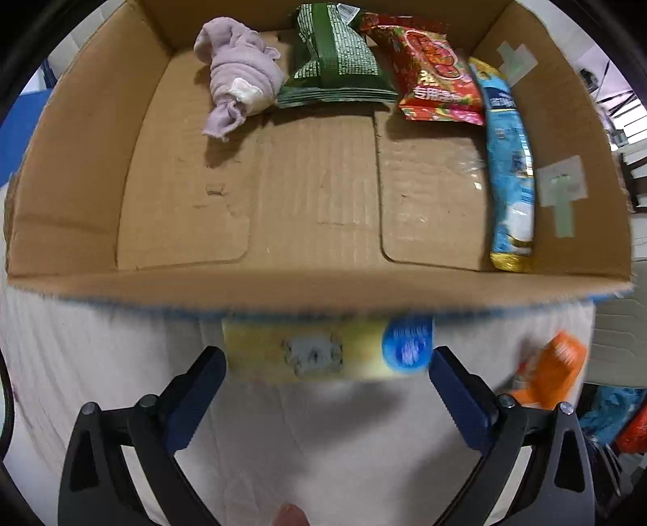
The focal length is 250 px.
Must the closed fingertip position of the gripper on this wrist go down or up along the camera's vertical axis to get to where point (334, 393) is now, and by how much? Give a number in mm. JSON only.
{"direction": "down", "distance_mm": 50}

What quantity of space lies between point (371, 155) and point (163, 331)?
20.3 centimetres

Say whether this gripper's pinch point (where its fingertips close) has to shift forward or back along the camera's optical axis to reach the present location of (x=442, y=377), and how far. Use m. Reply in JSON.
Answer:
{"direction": "back", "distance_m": 0.037}

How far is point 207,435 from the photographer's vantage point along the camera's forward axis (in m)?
0.160

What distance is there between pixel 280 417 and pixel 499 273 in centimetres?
19.3

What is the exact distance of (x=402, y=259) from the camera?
6.17 inches

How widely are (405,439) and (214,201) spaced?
0.772 ft

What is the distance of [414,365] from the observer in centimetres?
10.5

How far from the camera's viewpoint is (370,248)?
6.20 inches

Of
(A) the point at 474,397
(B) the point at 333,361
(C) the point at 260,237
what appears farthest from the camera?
(C) the point at 260,237

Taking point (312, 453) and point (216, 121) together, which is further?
point (312, 453)

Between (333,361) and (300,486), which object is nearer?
(333,361)

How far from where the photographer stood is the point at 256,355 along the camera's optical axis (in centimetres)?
10.4

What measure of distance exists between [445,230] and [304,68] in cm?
14.9

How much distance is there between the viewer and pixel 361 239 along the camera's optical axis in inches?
6.19

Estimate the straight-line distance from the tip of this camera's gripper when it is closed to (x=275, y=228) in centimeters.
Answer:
7.6

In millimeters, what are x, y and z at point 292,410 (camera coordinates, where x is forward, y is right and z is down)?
(163, -25, 100)

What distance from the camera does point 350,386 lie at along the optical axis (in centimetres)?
16.4

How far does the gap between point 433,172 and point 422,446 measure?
22.3 centimetres

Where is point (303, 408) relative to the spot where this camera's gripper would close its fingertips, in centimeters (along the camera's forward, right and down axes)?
(3.2, -1.6, 6.3)

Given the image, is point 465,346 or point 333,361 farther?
point 465,346

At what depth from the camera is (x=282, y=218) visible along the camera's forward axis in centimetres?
15.6

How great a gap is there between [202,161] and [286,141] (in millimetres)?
64

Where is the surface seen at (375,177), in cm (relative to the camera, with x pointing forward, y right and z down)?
(15.7, 3.4, -6.6)

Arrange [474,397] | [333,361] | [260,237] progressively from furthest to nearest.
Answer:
[260,237], [333,361], [474,397]

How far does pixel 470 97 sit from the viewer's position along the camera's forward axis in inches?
4.82

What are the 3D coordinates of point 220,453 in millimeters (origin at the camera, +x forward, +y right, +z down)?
(160, -91, 156)
